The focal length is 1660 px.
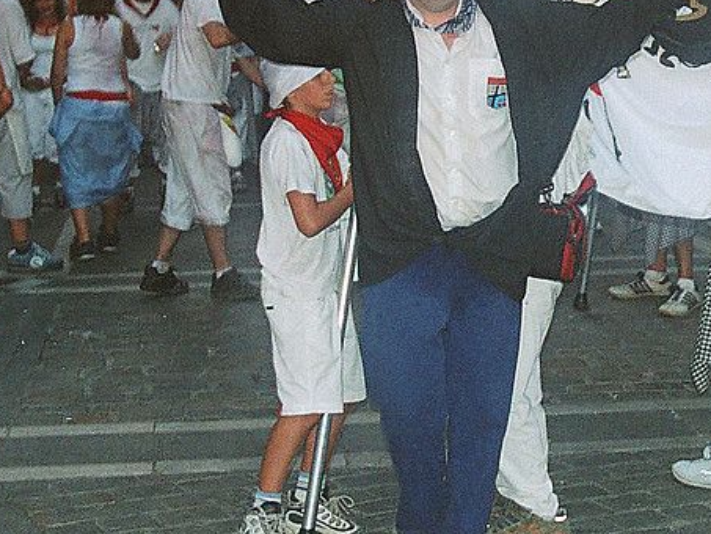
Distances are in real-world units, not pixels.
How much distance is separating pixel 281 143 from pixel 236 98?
933 cm

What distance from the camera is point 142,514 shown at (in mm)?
5735

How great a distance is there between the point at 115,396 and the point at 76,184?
3655 mm

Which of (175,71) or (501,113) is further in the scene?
(175,71)

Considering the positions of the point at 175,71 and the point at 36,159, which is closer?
the point at 175,71

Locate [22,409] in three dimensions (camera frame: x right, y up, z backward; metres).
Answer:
(-1.36, -0.58, -7.14)

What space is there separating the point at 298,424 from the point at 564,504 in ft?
3.39

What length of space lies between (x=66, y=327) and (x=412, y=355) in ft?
14.1

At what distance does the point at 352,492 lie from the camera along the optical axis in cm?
596

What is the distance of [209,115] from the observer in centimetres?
934

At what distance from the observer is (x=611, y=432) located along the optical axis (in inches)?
259

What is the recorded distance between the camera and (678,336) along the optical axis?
26.9 feet

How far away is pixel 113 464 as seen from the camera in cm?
633

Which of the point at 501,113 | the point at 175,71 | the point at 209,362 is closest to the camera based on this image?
the point at 501,113

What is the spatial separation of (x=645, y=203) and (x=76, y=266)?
568cm

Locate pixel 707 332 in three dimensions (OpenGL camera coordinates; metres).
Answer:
(1.22, -0.23, -5.73)

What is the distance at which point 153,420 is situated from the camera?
6.91 m

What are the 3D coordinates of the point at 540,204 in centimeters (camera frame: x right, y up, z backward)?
(52, 17, -469)

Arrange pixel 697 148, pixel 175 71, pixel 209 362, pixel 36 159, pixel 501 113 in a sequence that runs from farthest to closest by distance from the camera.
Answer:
pixel 36 159, pixel 175 71, pixel 209 362, pixel 697 148, pixel 501 113

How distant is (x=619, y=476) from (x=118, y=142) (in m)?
5.59

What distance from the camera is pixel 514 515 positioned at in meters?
5.57

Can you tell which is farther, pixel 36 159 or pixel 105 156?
pixel 36 159

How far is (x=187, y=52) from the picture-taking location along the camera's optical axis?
369 inches
